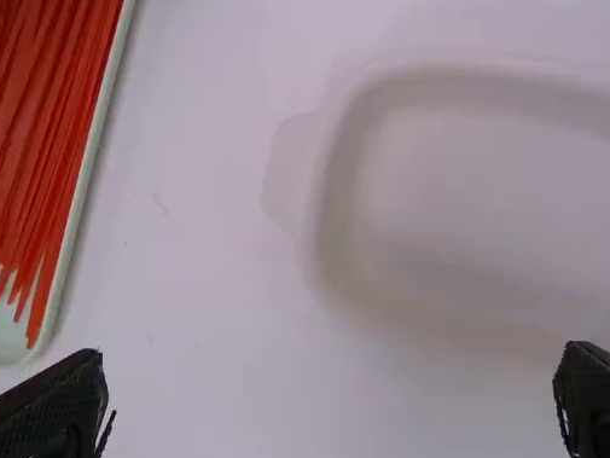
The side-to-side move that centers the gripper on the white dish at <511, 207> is 0.10 m right.
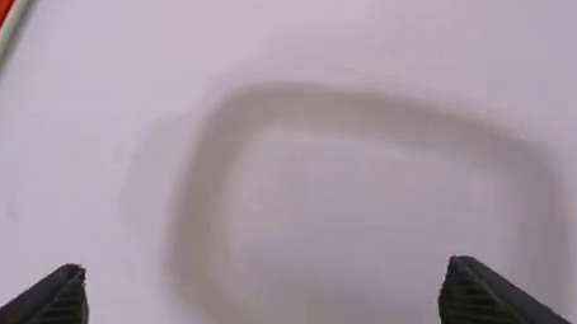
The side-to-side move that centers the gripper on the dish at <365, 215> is 0.05 m right.
